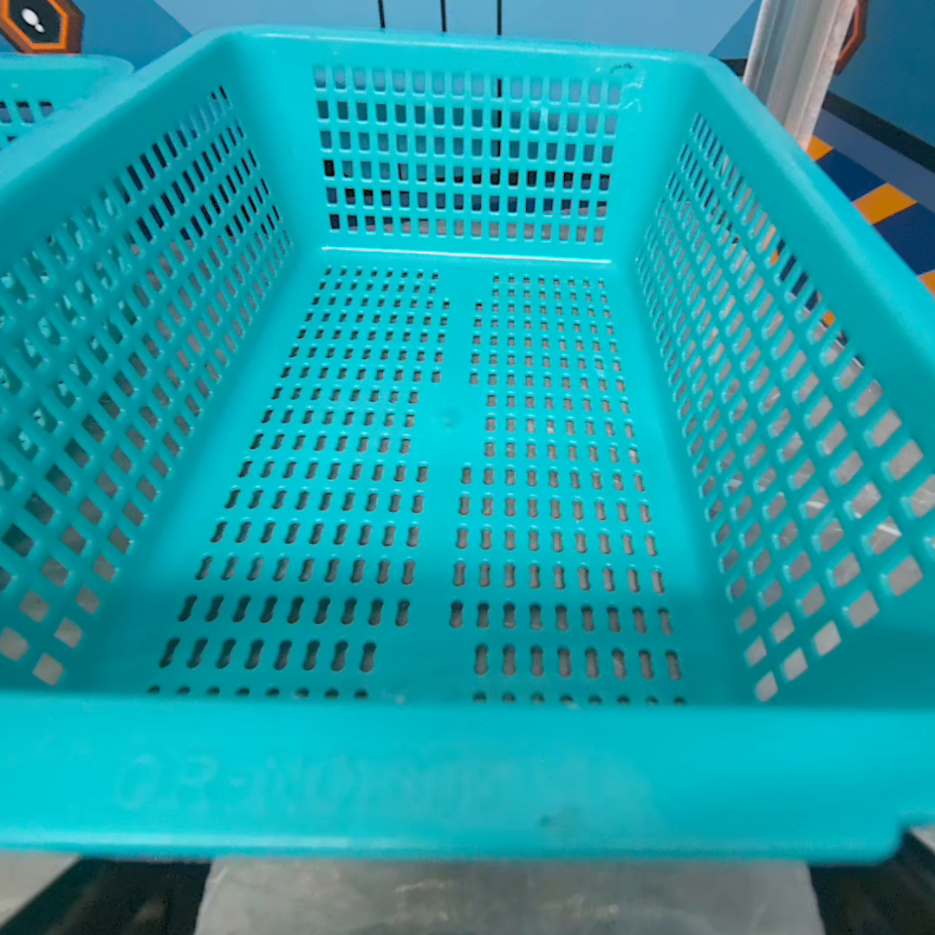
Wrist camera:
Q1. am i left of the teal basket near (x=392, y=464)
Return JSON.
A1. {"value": false}

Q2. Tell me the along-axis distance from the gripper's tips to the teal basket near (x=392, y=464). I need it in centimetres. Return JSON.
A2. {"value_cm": 15.9}

